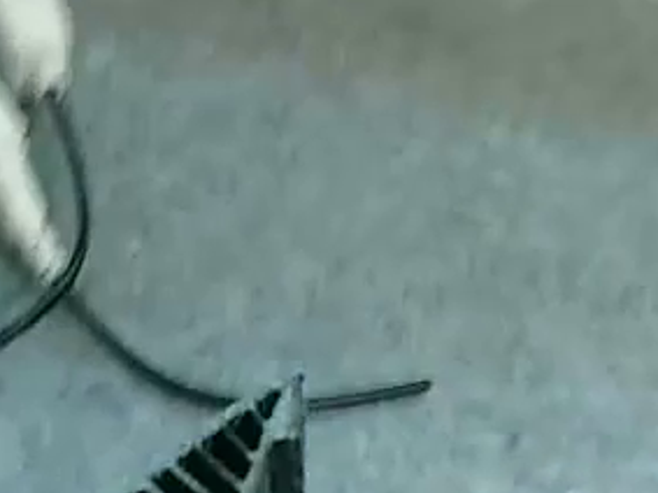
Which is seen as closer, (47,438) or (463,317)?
(47,438)

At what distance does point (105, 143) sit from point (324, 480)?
5.18 inches

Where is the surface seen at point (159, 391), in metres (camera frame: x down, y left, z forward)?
(0.042, 0.049, 0.303)

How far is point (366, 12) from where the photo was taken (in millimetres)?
426

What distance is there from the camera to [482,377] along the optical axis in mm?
343

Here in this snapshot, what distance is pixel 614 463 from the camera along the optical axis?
0.341 m

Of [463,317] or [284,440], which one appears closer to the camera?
[284,440]

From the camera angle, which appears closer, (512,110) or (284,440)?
(284,440)

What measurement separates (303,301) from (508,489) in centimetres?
8.7

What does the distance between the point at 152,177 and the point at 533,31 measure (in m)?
0.198

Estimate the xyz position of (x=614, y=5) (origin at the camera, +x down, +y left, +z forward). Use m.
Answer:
(-0.112, -0.134, 0.488)

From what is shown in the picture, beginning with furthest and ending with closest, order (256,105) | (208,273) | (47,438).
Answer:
1. (256,105)
2. (208,273)
3. (47,438)

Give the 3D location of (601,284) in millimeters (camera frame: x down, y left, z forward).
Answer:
(14, -100, 385)

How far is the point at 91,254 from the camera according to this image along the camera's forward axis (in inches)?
12.65

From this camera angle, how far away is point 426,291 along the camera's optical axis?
35.6 cm

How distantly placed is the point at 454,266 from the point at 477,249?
0.046 ft

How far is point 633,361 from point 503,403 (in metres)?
0.059

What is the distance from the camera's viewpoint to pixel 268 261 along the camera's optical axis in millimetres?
341

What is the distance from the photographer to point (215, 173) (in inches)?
13.98

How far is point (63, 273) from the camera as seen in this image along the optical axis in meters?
0.313

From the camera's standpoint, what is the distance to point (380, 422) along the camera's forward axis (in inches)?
12.64

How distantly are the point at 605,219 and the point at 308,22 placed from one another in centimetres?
14.0

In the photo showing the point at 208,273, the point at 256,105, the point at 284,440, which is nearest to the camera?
the point at 284,440
